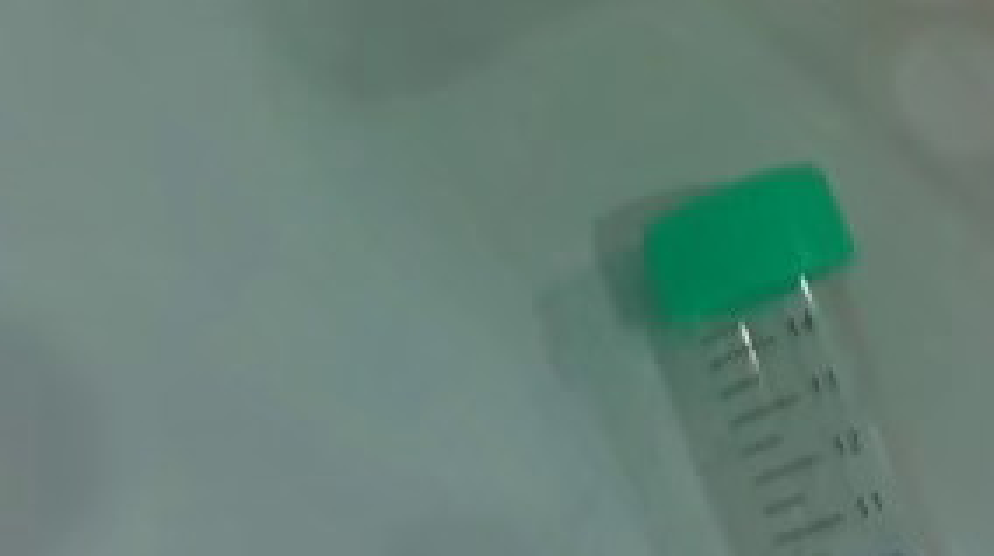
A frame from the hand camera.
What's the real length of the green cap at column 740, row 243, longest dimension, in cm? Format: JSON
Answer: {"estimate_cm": 2.0}
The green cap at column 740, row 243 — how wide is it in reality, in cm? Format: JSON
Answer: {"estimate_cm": 1.2}
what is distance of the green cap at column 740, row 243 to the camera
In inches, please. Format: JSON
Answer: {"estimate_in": 8.5}
